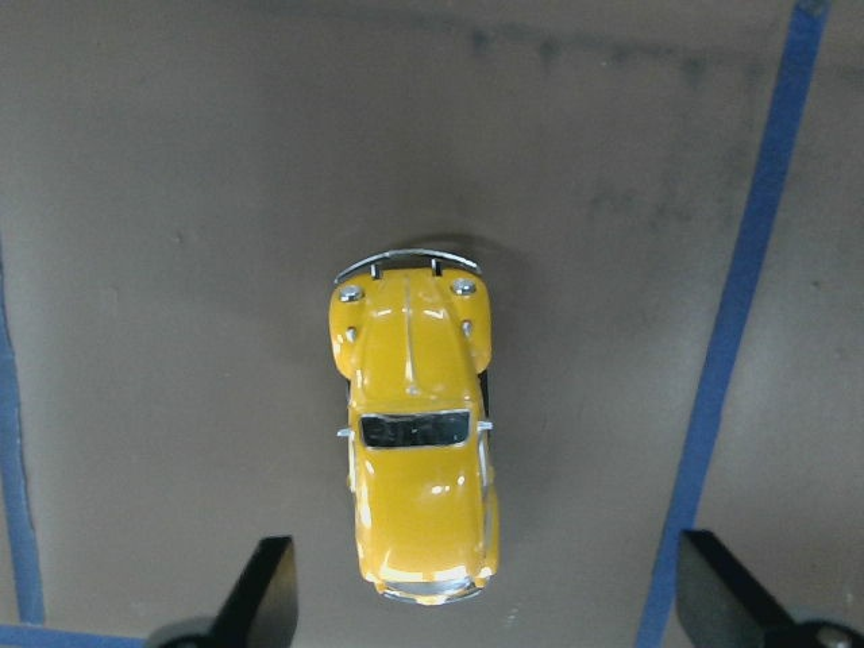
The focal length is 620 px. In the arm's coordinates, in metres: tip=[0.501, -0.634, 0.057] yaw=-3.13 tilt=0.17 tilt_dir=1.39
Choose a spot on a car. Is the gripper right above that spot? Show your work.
Car: at (409, 309)
Going straight down, the gripper lands at: (479, 512)
Offset right in the image ≈ -0.019 m
Offset up in the image ≈ 0.057 m
Image right, in the arm's axes = (cos(yaw), sin(yaw)) = (cos(-3.13), sin(-3.13)) = (-1.000, -0.012)
Image up, in the arm's axes = (-sin(yaw), cos(yaw)) = (0.012, -1.000)
Move = offset right * image right + offset up * image up = -0.019 * (-1.000, -0.012) + 0.057 * (0.012, -1.000) = (0.020, -0.057) m
Goal = tip + move = (0.501, -0.634) + (0.020, -0.057) = (0.521, -0.691) m
Distance to move = sqrt(0.020^2 + (-0.057)^2) = 0.060 m
Lined up (within 0.02 m)? 0.060 >= 0.02, so no
